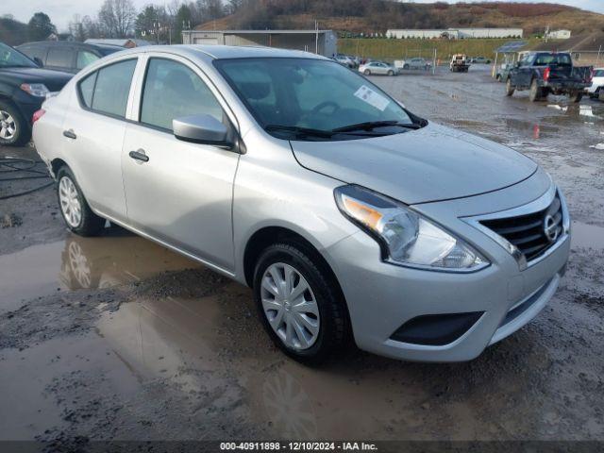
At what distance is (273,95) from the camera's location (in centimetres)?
327

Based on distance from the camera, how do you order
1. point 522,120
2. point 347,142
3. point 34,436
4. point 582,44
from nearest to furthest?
point 34,436 → point 347,142 → point 522,120 → point 582,44

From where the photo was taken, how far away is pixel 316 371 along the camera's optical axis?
279 cm

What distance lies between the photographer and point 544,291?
281 centimetres

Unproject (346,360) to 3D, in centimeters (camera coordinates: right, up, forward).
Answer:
(26, -77, 289)

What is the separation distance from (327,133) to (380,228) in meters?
0.98

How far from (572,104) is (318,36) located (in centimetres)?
4214

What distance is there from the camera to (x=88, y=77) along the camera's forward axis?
14.6 feet

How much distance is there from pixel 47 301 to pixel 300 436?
224 centimetres

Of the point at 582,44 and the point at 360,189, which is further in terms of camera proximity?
the point at 582,44

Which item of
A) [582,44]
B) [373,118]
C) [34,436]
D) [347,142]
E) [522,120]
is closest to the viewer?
[34,436]

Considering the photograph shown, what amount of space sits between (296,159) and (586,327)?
7.24 feet

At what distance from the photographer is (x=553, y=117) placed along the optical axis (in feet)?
47.8

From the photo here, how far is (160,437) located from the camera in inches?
91.0

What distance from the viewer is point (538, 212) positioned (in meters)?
2.62

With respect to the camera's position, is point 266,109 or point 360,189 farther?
point 266,109

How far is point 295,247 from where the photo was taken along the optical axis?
8.62 feet

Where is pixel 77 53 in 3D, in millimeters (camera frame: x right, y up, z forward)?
(-4536, 3505, 10109)

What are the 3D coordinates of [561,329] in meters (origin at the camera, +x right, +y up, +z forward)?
(1.67, -0.67, 3.22)

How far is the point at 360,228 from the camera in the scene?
236cm

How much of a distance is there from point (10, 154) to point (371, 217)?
7678 mm

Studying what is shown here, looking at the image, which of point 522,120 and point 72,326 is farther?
point 522,120

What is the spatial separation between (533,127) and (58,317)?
11.9 m
